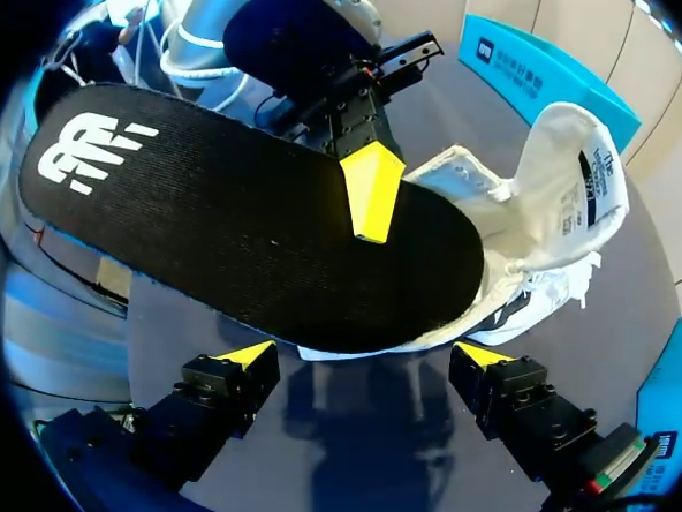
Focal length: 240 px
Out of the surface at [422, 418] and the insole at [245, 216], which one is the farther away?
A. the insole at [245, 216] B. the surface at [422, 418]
B
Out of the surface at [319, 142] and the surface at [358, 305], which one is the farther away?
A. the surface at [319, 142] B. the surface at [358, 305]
A
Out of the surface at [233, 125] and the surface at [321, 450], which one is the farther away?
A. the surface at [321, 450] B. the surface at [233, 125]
A
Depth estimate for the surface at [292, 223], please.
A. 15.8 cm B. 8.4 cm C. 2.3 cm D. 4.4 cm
B
